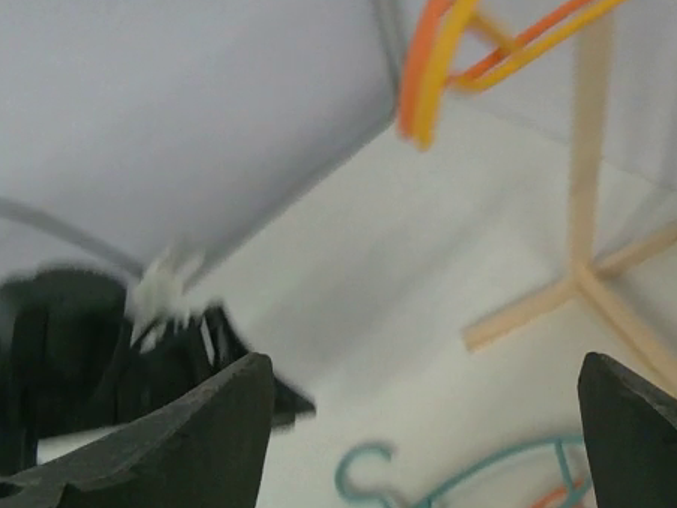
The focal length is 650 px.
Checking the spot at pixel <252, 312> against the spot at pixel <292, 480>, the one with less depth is the spot at pixel <292, 480>.
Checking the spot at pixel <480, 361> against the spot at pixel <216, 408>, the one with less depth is the spot at pixel <216, 408>.
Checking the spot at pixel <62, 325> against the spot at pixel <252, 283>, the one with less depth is the spot at pixel <62, 325>.
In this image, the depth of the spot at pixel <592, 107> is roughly 498 mm.
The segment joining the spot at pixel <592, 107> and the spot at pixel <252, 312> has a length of 449 mm.
